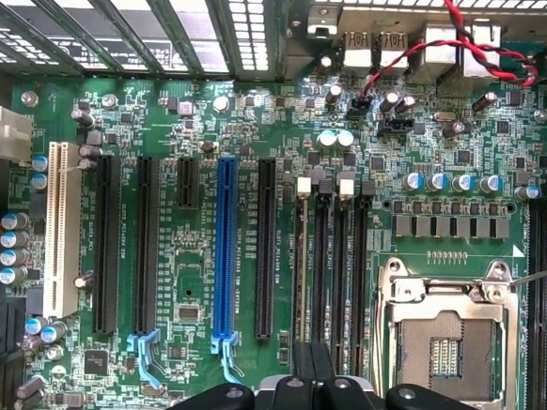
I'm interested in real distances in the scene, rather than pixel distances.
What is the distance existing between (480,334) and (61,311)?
0.214 meters

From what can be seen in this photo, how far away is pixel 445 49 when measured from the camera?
0.559 feet

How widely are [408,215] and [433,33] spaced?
8.9 cm

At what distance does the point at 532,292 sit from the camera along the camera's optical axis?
0.192 m

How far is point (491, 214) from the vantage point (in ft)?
0.637

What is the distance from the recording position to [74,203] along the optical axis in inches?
7.51

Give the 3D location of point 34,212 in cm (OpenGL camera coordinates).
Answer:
(-12.5, -0.4, -19.5)

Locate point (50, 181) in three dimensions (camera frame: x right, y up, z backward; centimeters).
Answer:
(-11.0, 1.2, -18.3)

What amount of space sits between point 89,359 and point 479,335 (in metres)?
0.206

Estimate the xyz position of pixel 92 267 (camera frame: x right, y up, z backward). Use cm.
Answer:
(-9.5, -3.3, -19.5)

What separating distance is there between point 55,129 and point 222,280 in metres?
0.120

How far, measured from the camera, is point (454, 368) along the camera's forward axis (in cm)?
18.9

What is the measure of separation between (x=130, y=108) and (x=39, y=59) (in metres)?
0.045

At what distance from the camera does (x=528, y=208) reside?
0.637 feet

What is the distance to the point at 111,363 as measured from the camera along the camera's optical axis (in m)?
0.193

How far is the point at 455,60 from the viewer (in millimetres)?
171

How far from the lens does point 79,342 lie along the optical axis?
0.194 metres

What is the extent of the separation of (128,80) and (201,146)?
5.4 centimetres
